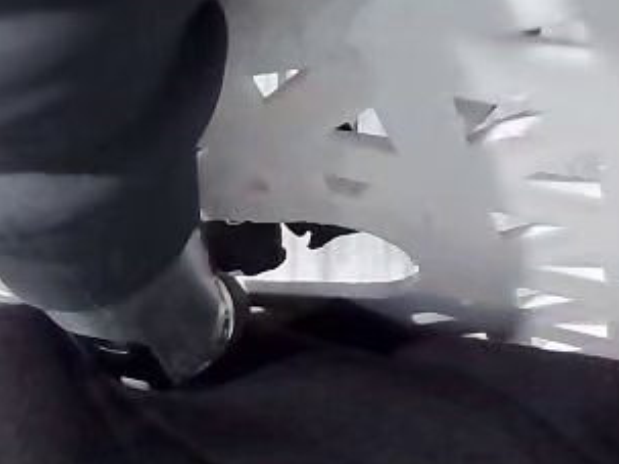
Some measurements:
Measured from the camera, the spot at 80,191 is 6.5 cm away.
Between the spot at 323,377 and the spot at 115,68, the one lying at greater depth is the spot at 323,377.
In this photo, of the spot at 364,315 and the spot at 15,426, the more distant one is the spot at 364,315.
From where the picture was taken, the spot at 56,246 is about 6.9 cm away.
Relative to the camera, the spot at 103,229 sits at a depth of 7.0 cm.
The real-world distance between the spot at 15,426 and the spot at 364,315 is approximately 6.2 cm.
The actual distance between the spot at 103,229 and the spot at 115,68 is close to 2.1 cm.
